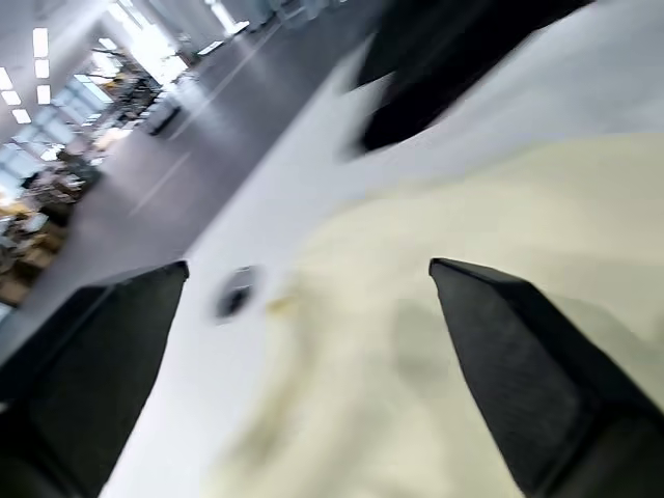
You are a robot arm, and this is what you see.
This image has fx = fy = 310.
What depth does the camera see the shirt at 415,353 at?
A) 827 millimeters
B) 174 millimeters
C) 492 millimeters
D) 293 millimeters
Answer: B
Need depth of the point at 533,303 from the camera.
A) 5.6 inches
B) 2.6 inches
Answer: B
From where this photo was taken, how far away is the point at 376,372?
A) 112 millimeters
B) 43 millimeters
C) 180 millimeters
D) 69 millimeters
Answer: C
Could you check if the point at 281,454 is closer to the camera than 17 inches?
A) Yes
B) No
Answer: A
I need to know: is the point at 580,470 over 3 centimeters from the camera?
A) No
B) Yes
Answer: B
